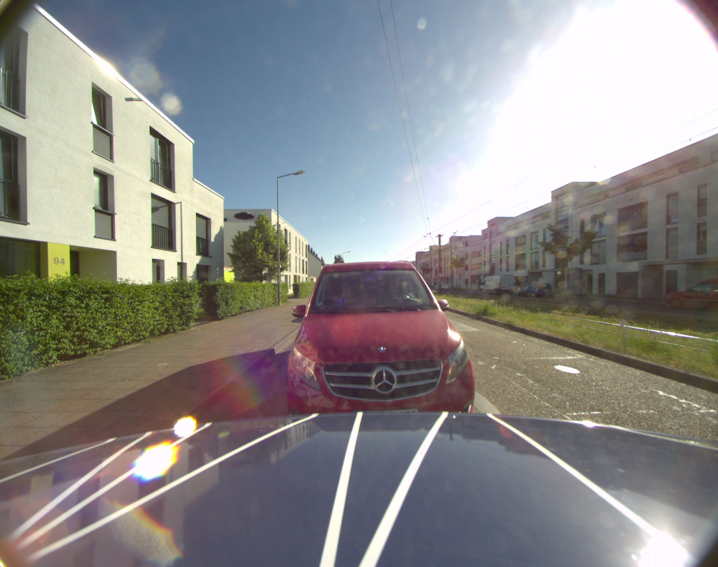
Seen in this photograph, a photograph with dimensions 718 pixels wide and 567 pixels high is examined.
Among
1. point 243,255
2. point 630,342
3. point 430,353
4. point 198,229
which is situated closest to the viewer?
point 430,353

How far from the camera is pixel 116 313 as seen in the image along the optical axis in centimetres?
538

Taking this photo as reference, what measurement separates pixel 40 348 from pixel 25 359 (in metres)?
0.23

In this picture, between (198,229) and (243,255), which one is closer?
(198,229)

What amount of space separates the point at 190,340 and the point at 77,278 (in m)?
6.28

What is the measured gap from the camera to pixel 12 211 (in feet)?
21.7

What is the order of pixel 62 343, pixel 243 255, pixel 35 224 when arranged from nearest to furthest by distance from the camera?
pixel 62 343 → pixel 35 224 → pixel 243 255

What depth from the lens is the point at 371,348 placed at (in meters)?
2.38

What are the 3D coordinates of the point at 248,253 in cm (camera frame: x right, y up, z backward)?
(-722, 212, -1625)

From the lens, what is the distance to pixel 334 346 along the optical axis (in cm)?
247

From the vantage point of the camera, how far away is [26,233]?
674cm

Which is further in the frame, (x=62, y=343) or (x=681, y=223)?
(x=681, y=223)

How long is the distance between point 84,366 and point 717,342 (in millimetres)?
14676

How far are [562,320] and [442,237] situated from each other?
2154 cm

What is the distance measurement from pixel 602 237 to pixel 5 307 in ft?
124

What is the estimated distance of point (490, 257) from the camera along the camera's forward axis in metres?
47.8

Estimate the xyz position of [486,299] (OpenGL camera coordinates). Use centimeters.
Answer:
(1103, -116, -2205)

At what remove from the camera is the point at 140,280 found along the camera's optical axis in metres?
10.3

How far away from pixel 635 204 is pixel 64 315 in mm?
36425

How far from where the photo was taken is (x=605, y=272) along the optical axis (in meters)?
25.7

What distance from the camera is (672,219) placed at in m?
20.5

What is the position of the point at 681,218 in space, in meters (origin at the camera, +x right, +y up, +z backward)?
(25.13, 5.33, -19.73)
